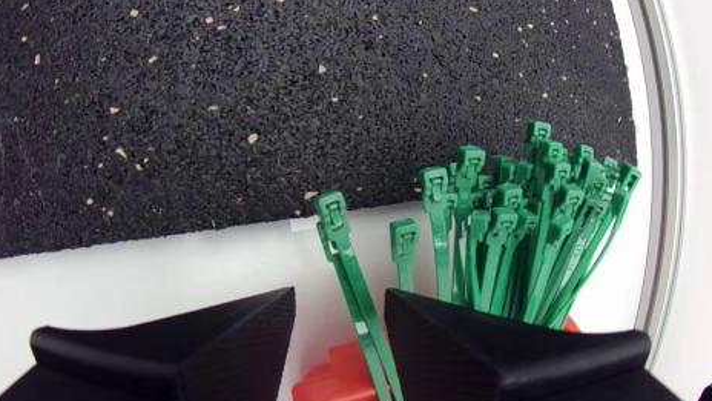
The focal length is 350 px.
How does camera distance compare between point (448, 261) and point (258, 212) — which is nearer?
point (448, 261)

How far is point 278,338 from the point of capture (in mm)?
113

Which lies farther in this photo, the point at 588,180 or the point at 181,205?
the point at 181,205

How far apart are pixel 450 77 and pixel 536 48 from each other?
82 mm

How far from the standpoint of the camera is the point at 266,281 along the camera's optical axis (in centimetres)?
17.3

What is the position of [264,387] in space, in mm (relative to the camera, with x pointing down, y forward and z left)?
(60, 97, 29)

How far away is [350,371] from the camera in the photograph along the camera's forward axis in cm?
12.7

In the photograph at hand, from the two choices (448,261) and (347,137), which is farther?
(347,137)

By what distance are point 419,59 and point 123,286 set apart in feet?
0.647

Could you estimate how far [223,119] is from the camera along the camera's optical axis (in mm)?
148

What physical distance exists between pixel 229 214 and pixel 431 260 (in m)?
0.116

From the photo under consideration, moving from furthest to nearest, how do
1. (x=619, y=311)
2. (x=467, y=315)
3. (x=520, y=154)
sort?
(x=619, y=311)
(x=520, y=154)
(x=467, y=315)

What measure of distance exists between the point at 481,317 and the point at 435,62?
0.140 meters

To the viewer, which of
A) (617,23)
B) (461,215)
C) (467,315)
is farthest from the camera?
(617,23)

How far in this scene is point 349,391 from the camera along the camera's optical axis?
0.120 m

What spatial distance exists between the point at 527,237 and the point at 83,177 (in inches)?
7.62

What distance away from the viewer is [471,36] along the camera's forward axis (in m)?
0.183

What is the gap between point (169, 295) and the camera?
0.157 meters

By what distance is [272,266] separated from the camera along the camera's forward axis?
0.173 m

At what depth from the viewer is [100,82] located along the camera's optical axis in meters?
0.126

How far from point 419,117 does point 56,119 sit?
18.8cm

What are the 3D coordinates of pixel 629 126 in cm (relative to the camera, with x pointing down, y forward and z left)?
(-6.8, 24.4, -25.4)

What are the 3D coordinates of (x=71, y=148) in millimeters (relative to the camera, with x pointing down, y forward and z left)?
(-26, 125, 136)
